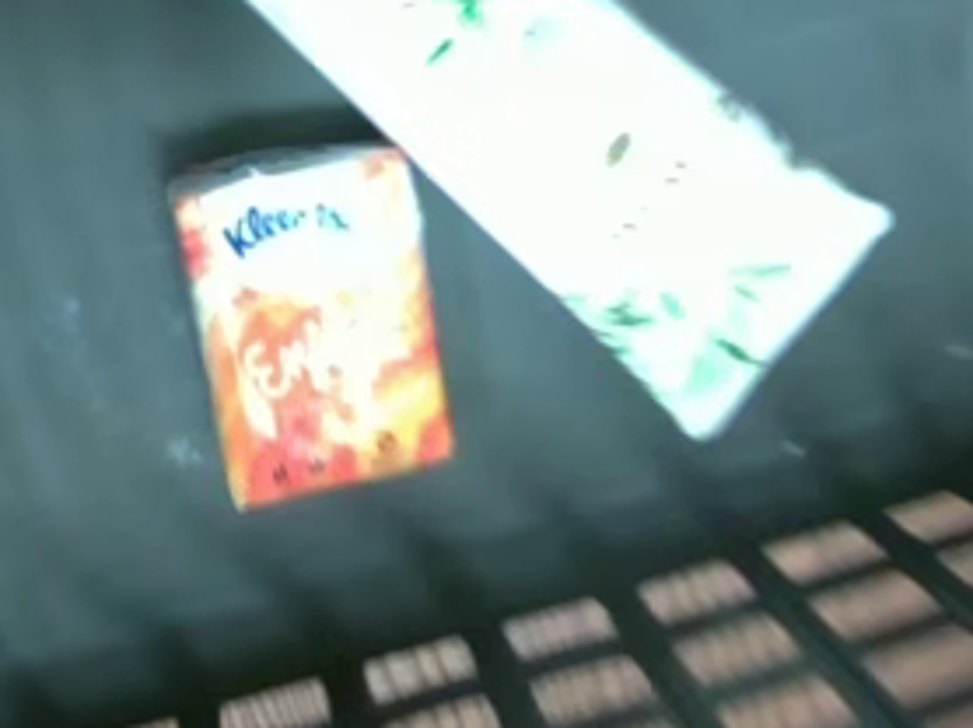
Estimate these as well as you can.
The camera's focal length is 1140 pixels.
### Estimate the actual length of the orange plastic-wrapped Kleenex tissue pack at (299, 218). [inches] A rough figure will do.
It's about 3 inches long.

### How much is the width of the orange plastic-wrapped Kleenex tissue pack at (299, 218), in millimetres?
Just about 51 millimetres.

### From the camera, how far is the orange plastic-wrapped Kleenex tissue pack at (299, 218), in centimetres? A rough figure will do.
Estimated at 25 centimetres.

